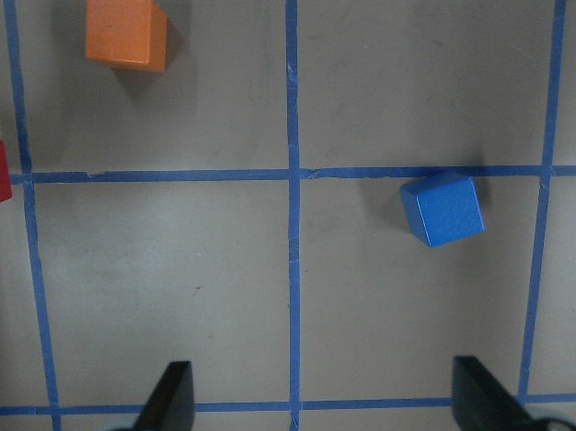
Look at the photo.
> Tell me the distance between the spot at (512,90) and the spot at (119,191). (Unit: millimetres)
371
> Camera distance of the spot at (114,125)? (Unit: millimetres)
385
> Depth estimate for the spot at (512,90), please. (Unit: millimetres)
386
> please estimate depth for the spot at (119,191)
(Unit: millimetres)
395
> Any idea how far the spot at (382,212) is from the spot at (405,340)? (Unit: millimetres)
133
